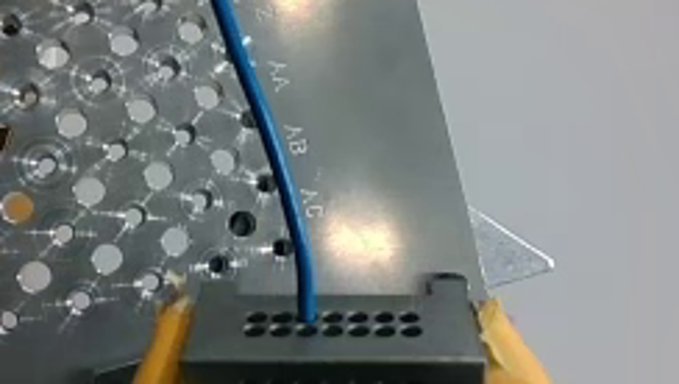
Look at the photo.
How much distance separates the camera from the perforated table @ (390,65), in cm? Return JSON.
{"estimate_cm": 26.3}
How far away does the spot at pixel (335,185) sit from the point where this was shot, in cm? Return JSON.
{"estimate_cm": 25.6}
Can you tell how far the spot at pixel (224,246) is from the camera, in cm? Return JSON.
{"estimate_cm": 24.6}
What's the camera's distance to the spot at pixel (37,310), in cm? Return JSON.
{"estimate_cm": 23.0}
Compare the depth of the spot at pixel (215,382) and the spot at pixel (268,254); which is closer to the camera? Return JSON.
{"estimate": "spot at pixel (215,382)"}
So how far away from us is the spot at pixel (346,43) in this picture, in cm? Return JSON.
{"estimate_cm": 26.0}
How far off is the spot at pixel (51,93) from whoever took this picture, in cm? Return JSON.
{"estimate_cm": 23.5}
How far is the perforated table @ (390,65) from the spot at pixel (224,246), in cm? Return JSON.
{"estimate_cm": 7.7}
